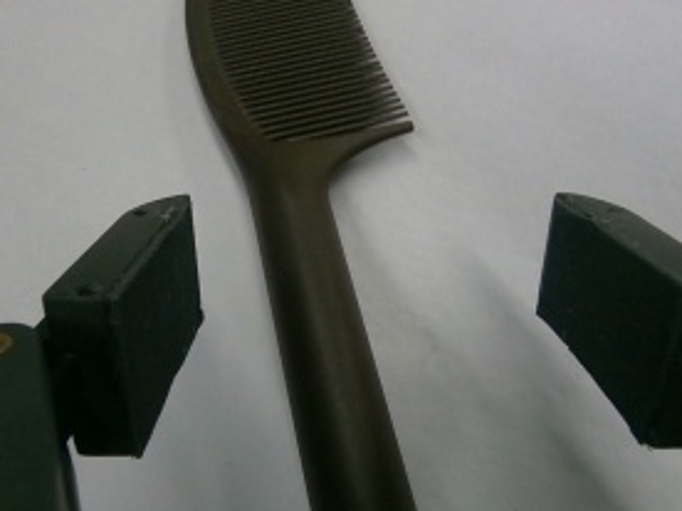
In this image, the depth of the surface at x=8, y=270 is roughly 137 millimetres.
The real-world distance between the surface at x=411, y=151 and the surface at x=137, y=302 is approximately 88 millimetres.
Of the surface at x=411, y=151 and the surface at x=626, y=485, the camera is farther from the surface at x=411, y=151.
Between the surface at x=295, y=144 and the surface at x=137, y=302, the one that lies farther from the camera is the surface at x=295, y=144.
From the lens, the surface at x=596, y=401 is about 105 millimetres away.
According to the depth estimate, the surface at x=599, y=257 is 82 millimetres from the camera.
